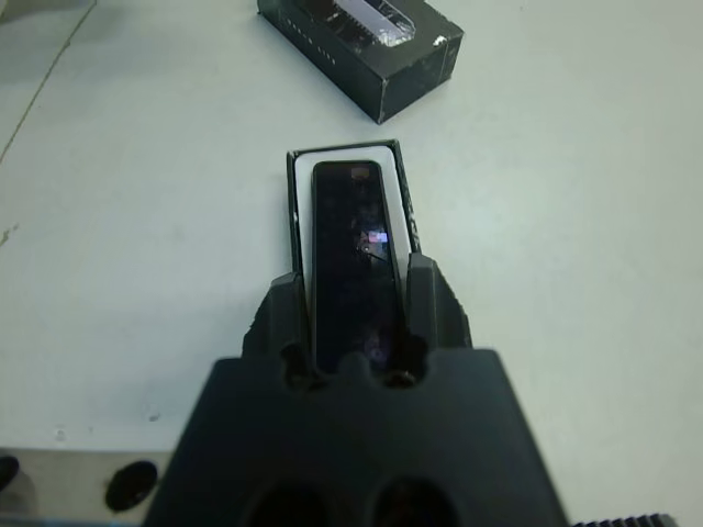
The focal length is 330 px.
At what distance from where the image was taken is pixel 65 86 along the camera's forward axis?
0.586 ft

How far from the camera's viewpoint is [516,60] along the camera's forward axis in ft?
0.62

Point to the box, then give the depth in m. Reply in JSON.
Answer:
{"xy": [294, 202], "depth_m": 0.129}

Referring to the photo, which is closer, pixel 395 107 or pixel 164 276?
pixel 164 276

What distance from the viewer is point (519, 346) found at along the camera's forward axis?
136mm

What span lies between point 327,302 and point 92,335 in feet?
0.34

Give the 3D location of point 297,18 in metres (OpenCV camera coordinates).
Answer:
(-0.036, -0.143, 0.175)

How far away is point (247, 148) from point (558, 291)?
0.16 meters

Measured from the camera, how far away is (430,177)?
163 millimetres

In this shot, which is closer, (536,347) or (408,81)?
(536,347)

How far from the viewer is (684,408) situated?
0.13 meters

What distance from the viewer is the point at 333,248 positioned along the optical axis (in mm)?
115

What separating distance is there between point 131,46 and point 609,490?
32.4 centimetres

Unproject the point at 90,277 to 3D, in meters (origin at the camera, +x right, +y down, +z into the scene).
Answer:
(-0.120, -0.002, 0.142)

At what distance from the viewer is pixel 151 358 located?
0.13 meters

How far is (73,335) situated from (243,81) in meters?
0.15

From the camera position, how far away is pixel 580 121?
176mm

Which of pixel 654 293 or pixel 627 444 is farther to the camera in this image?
pixel 654 293
